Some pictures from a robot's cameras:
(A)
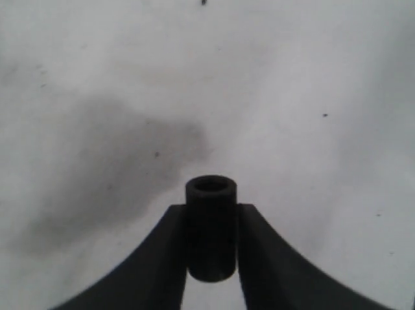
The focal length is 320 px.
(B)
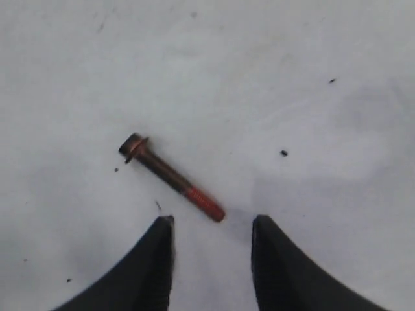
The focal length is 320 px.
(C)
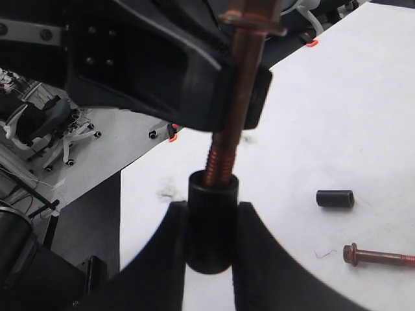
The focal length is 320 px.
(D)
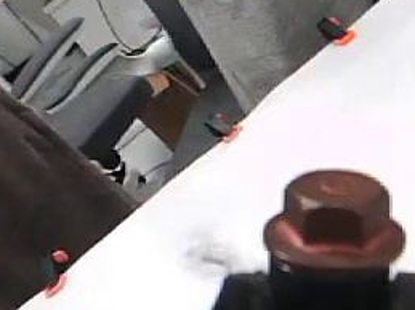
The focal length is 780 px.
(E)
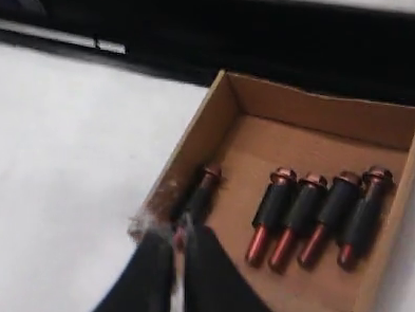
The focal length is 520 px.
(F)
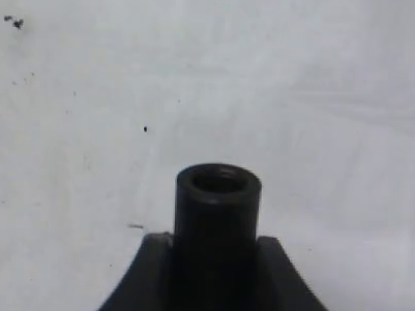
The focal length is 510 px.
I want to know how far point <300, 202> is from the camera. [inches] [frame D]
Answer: 4.2
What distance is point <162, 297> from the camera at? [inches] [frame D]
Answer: 21.7
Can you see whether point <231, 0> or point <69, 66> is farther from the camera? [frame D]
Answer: point <69, 66>
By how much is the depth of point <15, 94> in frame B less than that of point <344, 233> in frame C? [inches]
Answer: 3.9
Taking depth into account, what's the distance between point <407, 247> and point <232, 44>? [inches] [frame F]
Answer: 4.9
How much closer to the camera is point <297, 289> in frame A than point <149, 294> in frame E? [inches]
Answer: 0.8
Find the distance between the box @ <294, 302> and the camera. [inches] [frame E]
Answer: 13.2
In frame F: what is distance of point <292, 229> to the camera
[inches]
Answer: 9.4
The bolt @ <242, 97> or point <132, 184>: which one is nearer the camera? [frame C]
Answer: bolt @ <242, 97>
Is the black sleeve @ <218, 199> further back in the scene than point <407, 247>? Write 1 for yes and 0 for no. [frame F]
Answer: 0
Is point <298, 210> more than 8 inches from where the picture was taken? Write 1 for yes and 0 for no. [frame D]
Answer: 0
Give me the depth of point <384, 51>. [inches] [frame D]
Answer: 24.4
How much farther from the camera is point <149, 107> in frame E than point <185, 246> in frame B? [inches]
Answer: 10.3
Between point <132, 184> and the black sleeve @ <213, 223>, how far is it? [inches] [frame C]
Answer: 18.7
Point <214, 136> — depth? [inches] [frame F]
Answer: 9.3
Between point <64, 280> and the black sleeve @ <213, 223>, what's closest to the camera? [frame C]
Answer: black sleeve @ <213, 223>
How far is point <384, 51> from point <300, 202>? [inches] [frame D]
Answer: 21.2
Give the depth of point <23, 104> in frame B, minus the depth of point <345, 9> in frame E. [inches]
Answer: -9.7
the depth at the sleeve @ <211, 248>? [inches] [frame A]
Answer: 4.3
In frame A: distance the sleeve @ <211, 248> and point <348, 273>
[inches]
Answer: 6.1
